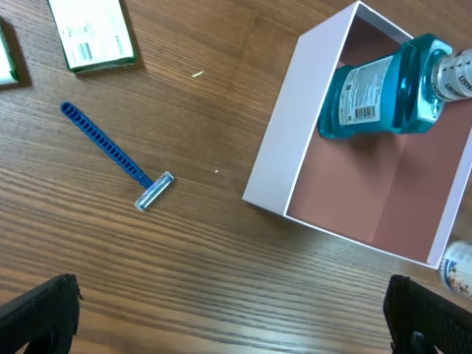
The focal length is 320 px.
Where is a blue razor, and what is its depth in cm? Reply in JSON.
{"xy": [155, 187], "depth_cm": 29.9}
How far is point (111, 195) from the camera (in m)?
0.297
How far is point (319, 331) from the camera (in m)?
0.386
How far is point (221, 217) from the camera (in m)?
0.334
